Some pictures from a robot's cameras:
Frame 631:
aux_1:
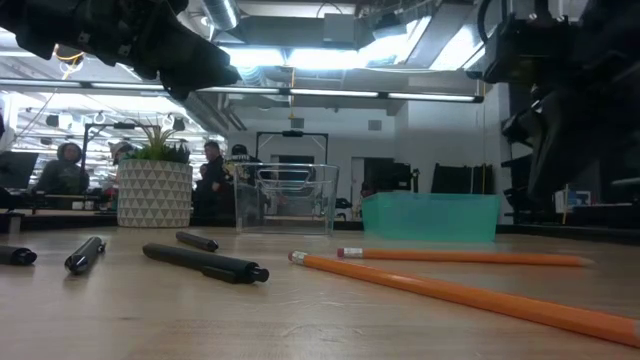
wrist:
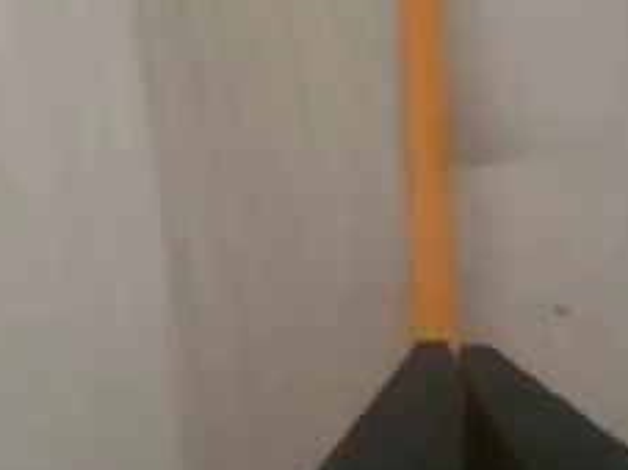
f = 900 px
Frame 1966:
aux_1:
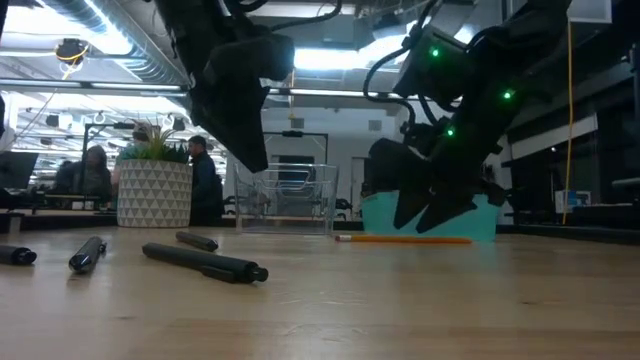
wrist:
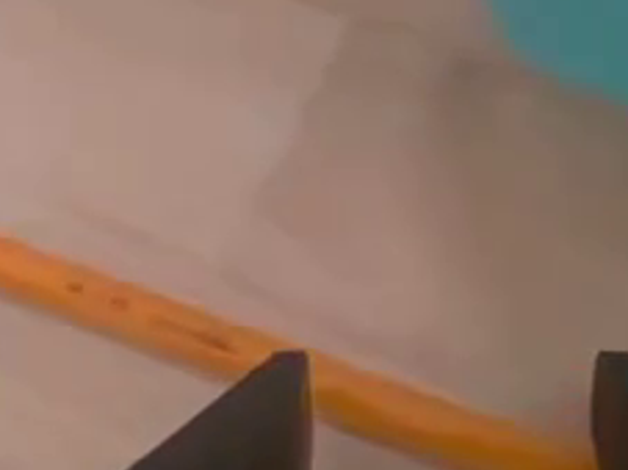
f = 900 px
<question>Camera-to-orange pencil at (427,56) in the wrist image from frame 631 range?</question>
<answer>16 cm</answer>
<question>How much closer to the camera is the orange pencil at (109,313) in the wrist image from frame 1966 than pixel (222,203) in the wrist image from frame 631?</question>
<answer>3 cm</answer>
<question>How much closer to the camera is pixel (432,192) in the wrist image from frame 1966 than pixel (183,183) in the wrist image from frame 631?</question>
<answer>3 cm</answer>
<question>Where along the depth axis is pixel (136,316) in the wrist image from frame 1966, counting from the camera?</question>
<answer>14 cm</answer>
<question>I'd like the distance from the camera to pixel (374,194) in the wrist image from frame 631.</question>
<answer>16 cm</answer>
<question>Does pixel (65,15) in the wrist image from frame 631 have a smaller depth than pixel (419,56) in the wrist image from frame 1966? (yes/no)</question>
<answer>No</answer>
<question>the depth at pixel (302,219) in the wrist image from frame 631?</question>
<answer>16 cm</answer>
